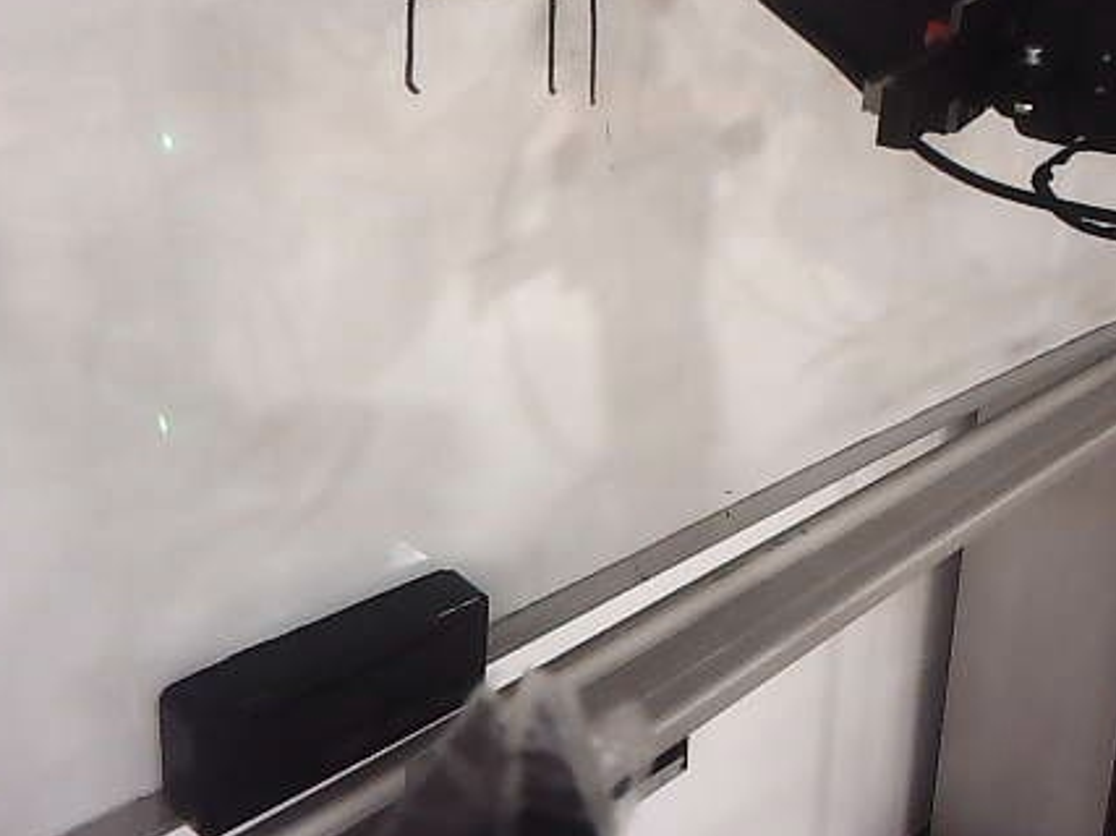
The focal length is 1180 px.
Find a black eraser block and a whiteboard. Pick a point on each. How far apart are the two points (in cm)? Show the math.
Black eraser block: pixel (294, 709), depth ≈ 41.8 cm
Whiteboard: pixel (171, 325), depth ≈ 37.5 cm
Gap in the image plane ≈ 14.0 cm
Depth gap = 41.8 - 37.5 = 4.3 cm
Total distance = √(gap in the image plane² + depth gap²) = √(14.0² + 4.3²) = 14.6 cm
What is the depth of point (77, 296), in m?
0.352
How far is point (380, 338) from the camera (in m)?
0.435
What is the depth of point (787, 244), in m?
0.608
